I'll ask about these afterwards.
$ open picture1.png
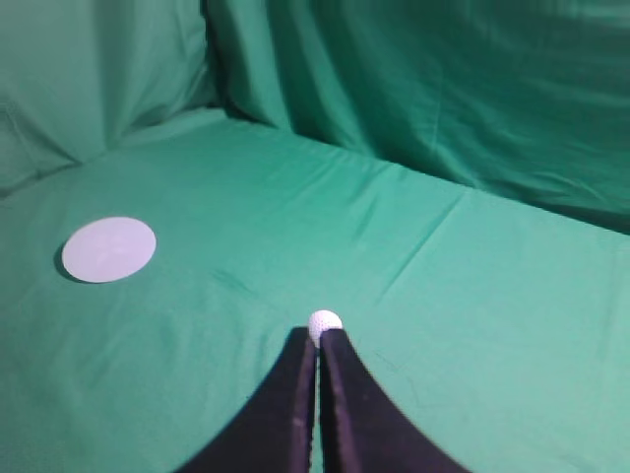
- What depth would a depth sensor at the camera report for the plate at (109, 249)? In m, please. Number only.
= 0.644
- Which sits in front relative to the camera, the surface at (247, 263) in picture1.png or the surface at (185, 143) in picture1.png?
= surface at (247, 263) in picture1.png
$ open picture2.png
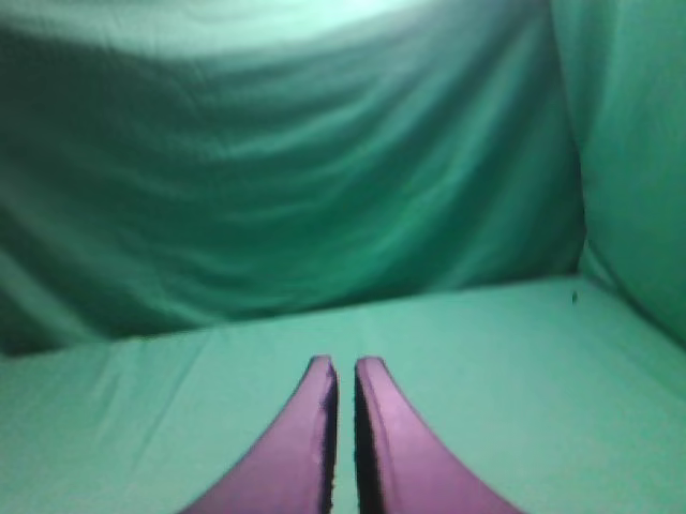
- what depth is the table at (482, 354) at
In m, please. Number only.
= 0.570
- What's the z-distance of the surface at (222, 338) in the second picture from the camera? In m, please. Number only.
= 0.731
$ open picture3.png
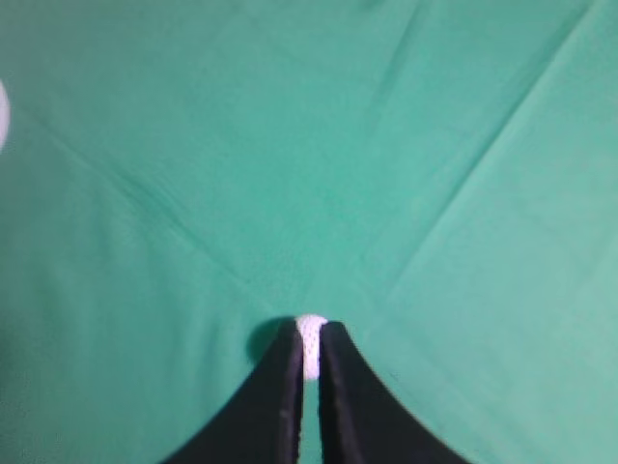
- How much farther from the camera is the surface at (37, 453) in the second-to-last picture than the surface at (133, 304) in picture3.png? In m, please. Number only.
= 0.225
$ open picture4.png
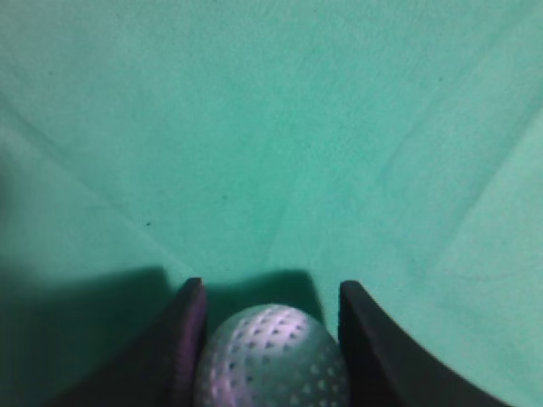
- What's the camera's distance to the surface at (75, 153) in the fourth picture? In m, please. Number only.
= 0.157
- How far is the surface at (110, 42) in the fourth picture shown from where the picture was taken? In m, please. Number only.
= 0.159
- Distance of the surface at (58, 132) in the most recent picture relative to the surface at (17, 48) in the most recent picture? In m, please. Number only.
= 0.037
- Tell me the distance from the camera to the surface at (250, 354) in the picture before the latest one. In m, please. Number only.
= 0.343
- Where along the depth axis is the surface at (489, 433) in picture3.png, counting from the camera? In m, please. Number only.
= 0.329
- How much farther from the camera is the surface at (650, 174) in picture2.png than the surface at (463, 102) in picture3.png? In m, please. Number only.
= 0.137
